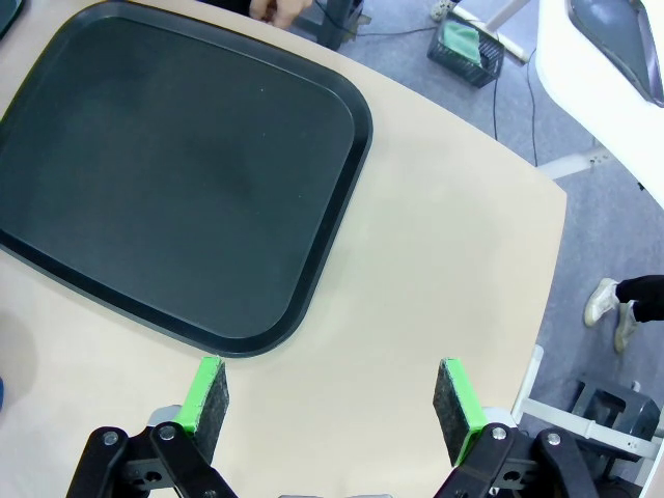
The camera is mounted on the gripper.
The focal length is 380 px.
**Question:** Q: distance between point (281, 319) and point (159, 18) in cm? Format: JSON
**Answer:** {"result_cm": 31.4}

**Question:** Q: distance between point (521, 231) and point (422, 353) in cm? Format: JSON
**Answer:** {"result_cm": 17.5}

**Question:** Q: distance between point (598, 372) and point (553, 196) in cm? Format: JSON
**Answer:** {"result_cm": 166.8}

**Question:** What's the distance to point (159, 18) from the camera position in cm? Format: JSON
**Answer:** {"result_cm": 28.6}

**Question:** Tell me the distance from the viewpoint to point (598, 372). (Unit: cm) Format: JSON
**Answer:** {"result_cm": 149.3}

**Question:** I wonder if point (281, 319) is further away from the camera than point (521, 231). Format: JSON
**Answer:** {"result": false}

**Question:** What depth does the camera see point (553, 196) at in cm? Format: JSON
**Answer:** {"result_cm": 39.5}

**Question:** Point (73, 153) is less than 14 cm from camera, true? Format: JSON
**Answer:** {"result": false}

